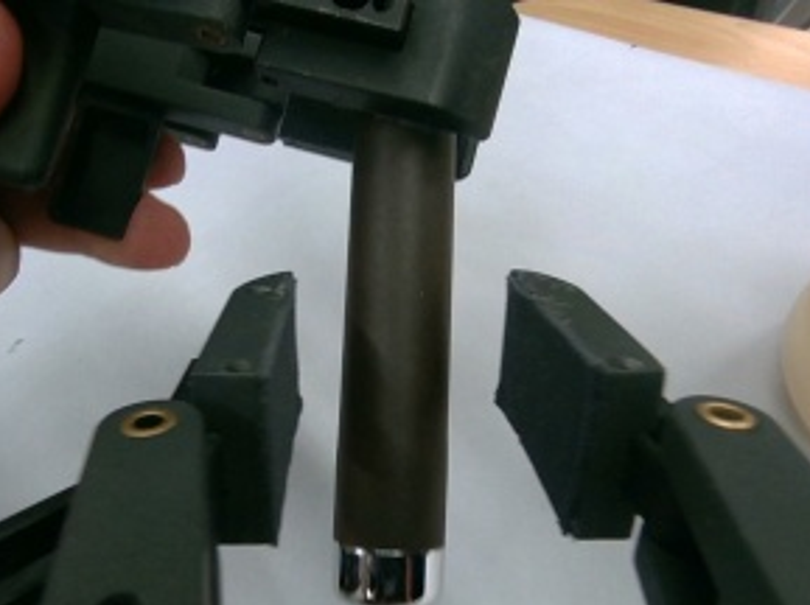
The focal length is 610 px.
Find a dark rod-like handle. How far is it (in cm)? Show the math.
Position in the image: (393, 418)
Opposite edges: (343, 360), (447, 363)
Size in pixels = √((447 − 343)² + (363 − 360)²) = 104 px
Physical size ≈ 1.7 cm
Distance = focal length × physical size ÷ size in pixels = 610 × 1.7 ÷ 104 = 10.0 cm
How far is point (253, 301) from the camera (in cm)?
9.7
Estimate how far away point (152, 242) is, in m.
0.137
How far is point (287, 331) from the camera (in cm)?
9.2
